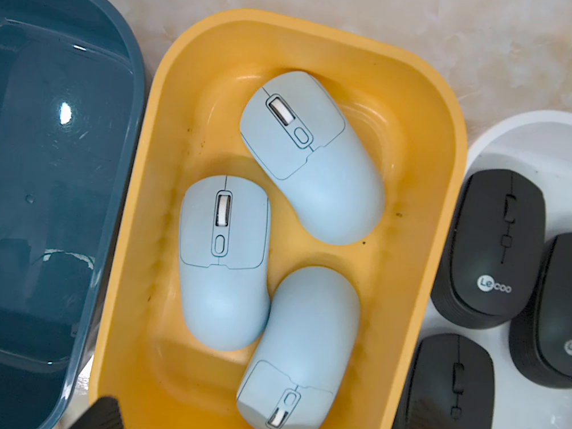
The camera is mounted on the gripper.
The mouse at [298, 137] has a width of 5.4 cm.
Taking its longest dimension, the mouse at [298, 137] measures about 10.6 cm.
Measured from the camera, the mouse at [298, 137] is 22.0 cm away.
